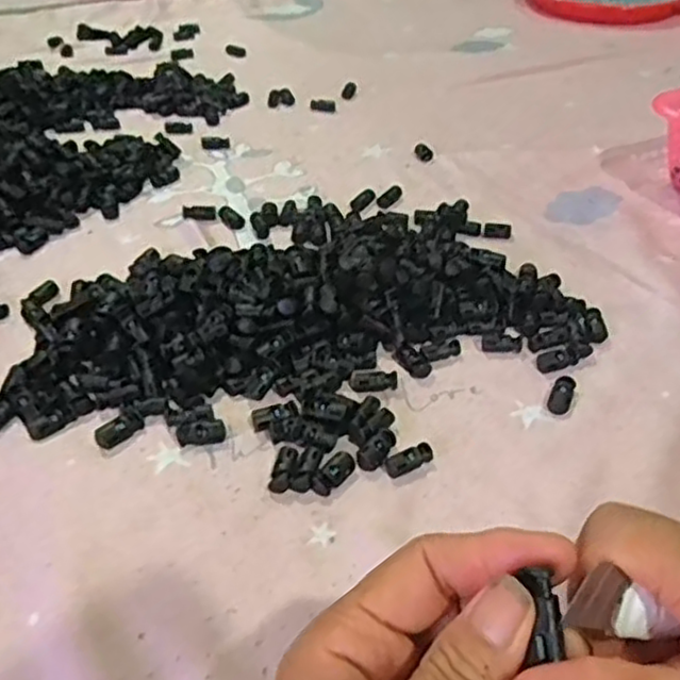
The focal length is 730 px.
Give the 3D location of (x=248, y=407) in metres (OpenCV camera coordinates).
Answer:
(-0.055, 0.042, 0.456)

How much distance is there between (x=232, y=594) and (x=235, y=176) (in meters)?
0.433

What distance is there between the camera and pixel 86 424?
1.466 ft

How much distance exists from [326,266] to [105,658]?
0.917 feet

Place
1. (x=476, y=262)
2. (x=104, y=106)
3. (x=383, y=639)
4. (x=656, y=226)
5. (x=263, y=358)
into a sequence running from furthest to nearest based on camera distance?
(x=104, y=106) > (x=656, y=226) > (x=476, y=262) > (x=263, y=358) > (x=383, y=639)

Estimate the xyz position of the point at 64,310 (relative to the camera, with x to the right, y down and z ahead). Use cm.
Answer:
(-17.9, -1.8, 50.5)

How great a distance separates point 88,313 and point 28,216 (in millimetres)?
174

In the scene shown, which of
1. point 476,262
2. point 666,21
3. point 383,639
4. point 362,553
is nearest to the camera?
point 383,639

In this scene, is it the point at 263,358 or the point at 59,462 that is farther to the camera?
the point at 263,358

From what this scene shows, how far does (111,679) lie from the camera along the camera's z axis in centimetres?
32.5

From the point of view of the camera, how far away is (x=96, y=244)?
0.605 m

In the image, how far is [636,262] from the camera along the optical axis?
0.551 metres

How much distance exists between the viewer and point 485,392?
1.498 ft

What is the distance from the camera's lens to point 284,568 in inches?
14.37

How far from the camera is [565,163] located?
0.697m

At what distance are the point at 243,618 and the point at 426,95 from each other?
655mm

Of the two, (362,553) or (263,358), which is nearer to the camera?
(362,553)

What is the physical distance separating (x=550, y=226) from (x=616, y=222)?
0.056 metres

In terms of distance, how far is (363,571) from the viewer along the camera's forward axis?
35.7cm

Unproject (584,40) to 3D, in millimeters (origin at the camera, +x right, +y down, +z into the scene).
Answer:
(319, -387, 950)

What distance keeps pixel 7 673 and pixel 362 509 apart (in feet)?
0.581

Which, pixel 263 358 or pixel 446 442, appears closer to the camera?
pixel 446 442

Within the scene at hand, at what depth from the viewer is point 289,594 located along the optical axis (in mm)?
353
